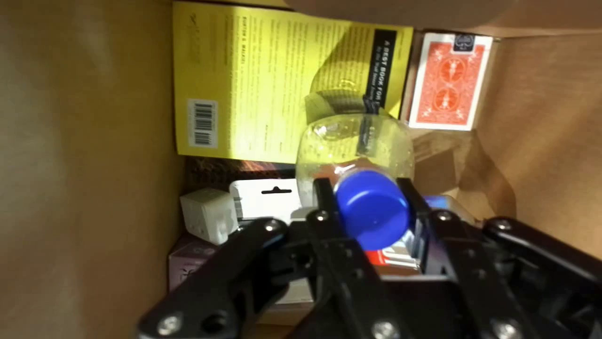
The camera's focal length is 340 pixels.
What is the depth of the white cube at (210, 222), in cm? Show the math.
True span ≈ 6.0 cm
Endpoints: (204, 188), (214, 244)
Apparent span = √((214 − 204)² + (244 − 188)²) = 57 px
Distance = focal length × true span / apparent span = 340 × 6.0 / 57 = 35.8 cm
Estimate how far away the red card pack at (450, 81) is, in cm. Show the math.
True span ≈ 6.8 cm
Endpoints: (416, 75), (482, 87)
Apparent span = √((482 − 416)² + (87 − 75)²) = 67 px
Distance = focal length × true span / apparent span = 340 × 6.8 / 67 = 34.5 cm
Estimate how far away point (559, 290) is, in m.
0.101
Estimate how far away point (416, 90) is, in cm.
34.3
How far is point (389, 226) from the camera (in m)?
0.144
